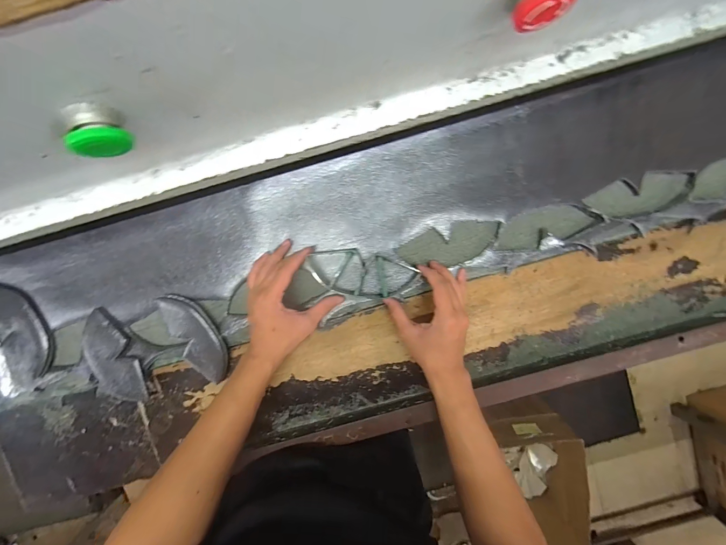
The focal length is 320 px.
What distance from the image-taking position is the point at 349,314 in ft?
1.511

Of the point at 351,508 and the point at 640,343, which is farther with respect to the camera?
the point at 640,343

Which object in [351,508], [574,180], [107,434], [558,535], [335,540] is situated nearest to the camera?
[335,540]

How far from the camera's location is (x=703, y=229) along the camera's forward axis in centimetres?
45.0

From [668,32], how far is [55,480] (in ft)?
3.367

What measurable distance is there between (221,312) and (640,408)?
199.3 cm

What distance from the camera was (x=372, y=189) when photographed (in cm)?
43.6

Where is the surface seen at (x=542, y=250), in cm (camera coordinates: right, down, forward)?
(24.9, -3.0, 43.8)

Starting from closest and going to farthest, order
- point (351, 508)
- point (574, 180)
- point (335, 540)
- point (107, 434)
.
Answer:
point (335, 540), point (351, 508), point (574, 180), point (107, 434)

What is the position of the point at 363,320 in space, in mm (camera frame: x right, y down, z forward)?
(0, 70, 464)

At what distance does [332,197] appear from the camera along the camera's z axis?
1.438 feet

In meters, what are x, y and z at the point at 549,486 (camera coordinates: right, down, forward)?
(0.765, 0.881, 1.299)

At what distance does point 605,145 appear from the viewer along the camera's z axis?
1.427ft

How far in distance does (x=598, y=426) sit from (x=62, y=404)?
6.038 ft

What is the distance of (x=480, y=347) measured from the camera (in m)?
0.461

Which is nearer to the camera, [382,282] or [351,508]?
[351,508]

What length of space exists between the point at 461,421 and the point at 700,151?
1.617 feet

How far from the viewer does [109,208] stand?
1.148ft

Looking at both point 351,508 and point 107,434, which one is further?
point 107,434

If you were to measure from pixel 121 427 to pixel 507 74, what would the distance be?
28.43 inches

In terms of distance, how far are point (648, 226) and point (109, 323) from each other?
76.9cm

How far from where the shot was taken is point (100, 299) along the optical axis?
45.6cm

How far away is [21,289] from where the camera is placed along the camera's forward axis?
44.1 centimetres
